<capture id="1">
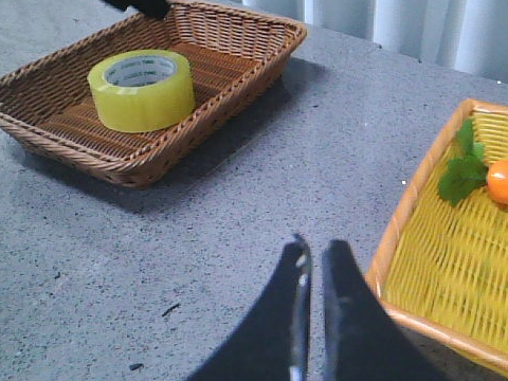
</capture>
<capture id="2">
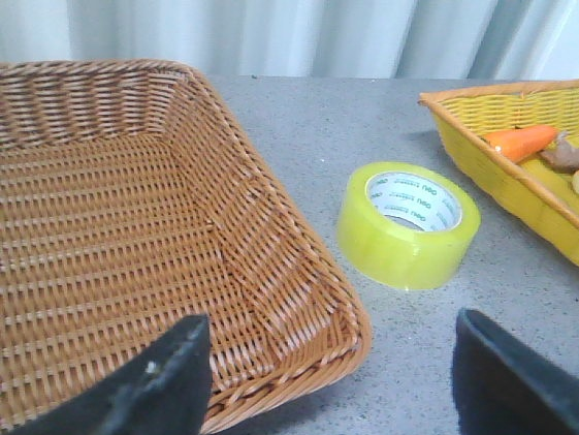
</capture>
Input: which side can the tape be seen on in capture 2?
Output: right
